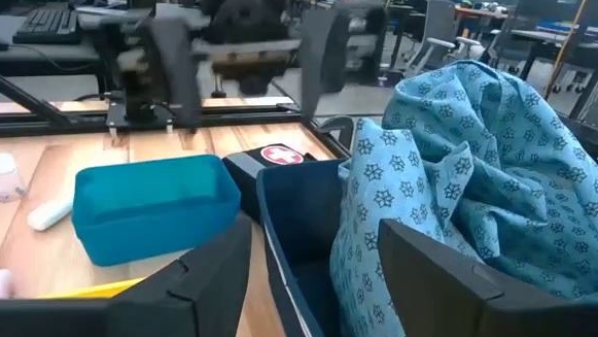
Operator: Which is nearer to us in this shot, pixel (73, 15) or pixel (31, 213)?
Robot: pixel (31, 213)
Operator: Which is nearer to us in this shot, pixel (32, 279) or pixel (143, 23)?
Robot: pixel (143, 23)
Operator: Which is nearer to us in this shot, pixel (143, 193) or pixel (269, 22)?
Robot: pixel (269, 22)
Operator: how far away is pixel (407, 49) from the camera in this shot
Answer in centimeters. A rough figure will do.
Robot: 486
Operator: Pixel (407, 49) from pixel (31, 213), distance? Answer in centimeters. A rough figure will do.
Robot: 514
